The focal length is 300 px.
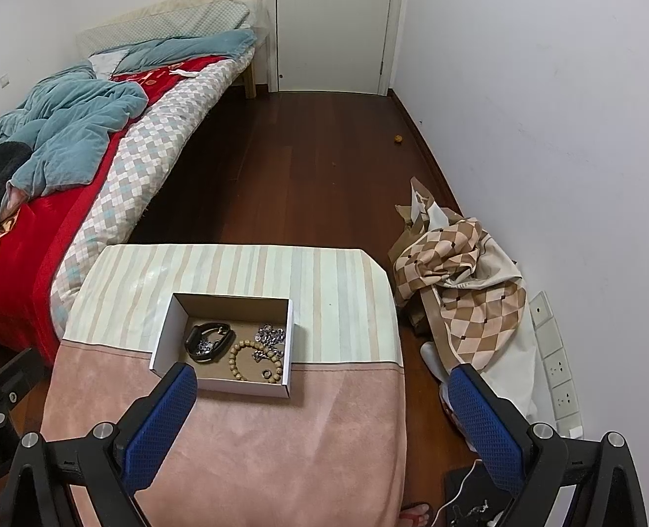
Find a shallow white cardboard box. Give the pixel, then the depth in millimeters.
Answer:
[161, 338], 361 millimeters

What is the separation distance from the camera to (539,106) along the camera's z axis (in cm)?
62.9

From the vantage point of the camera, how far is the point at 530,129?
0.70 meters

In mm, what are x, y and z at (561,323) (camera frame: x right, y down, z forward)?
(619, 147, 604)

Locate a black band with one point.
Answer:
(207, 338)

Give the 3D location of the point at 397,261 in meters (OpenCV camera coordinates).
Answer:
(0.218, -0.007, 0.892)

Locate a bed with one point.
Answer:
(52, 165)

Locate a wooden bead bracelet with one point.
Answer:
(255, 360)

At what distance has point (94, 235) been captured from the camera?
1.753ft

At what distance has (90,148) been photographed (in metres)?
0.61

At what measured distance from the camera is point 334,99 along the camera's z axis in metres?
2.07

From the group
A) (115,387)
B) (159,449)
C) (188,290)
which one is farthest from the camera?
(188,290)

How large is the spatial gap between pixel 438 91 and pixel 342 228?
929mm

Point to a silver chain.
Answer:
(269, 336)

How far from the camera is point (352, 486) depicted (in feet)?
1.04

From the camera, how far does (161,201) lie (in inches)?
50.74

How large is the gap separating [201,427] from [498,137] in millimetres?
1165

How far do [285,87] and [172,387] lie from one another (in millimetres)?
2520

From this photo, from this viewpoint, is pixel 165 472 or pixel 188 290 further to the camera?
pixel 188 290

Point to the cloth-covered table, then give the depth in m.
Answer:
(274, 436), 0.355 m

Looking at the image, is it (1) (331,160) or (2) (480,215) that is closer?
(2) (480,215)

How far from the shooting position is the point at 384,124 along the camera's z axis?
184.1 cm

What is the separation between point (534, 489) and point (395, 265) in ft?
2.85
